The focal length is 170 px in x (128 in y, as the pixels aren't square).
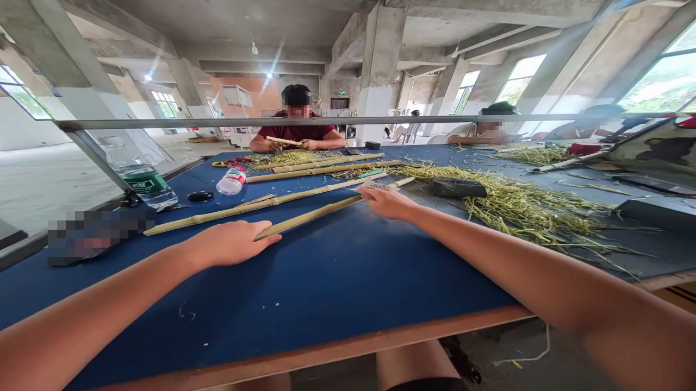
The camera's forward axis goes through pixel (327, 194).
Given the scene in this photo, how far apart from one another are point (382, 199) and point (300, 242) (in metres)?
0.204

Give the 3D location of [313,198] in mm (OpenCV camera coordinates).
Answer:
(-39, 16, 490)

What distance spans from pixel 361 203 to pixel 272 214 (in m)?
0.227

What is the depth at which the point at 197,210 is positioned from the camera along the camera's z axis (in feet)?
1.478

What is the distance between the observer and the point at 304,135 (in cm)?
123.8

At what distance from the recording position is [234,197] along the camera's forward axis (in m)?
0.511

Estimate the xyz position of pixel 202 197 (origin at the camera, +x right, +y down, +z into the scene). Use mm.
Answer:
(-362, 13, 497)

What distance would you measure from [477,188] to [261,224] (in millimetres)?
582

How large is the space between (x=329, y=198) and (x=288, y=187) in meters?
0.166

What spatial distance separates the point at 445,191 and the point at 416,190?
0.075 m

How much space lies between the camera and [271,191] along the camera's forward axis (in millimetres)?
548

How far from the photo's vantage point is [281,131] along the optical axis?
1.209m

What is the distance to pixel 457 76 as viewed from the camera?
539.8cm

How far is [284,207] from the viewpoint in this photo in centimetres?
45.4

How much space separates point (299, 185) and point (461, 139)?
145.3 centimetres

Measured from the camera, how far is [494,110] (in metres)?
1.344

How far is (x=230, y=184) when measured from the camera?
1.688 feet

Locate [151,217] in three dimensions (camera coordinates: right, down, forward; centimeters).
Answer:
(-41.9, 7.5, 40.8)
